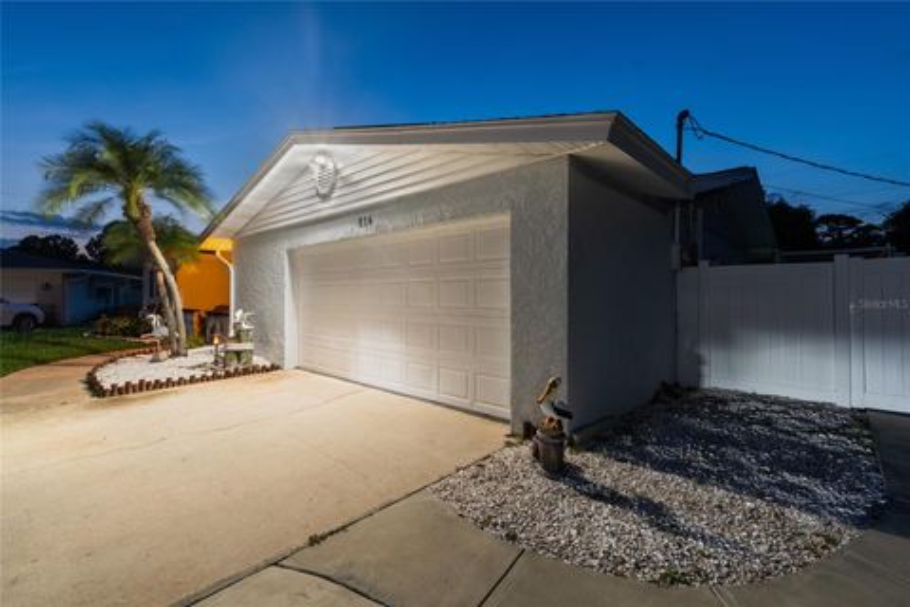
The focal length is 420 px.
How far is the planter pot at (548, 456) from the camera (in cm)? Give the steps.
Opposite edges: (548, 434), (548, 474)
Physical size ≈ 32.5 cm
Apparent size = 474 - 434 = 40 px
Distance = focal length * physical size / apparent size = 420 * 32.5 / 40 = 341.2 cm
